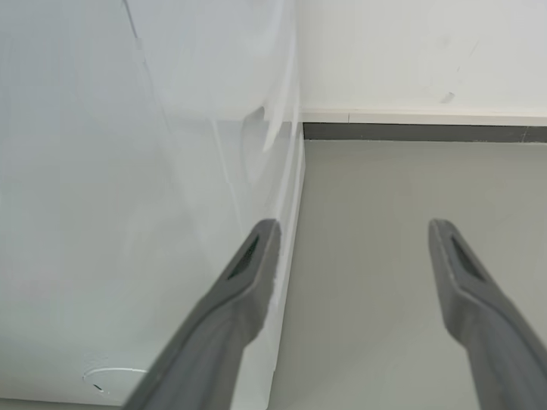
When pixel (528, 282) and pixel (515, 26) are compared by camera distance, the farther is pixel (515, 26).
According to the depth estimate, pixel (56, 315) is 306 mm from the camera.
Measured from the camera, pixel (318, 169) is 784 mm away.
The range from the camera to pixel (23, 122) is 184 mm.
